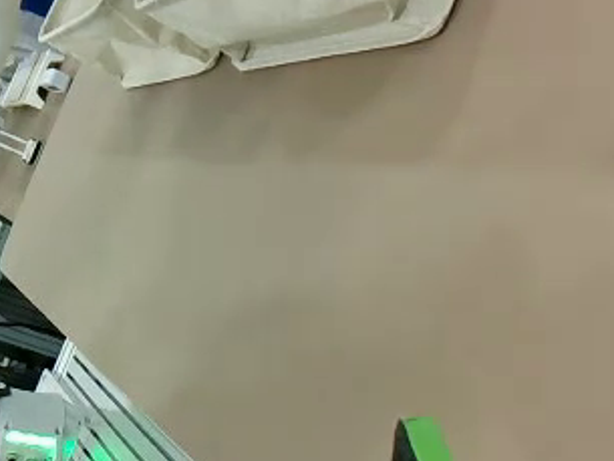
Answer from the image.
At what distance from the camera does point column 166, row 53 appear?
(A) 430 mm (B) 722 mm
B
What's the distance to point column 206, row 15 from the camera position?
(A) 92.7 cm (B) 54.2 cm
B
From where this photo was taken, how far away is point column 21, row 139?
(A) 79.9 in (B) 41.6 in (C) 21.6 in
A
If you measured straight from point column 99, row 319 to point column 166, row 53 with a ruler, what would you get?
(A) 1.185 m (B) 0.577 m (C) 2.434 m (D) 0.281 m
D
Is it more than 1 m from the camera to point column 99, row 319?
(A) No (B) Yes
A
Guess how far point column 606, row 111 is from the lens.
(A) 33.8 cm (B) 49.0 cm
A
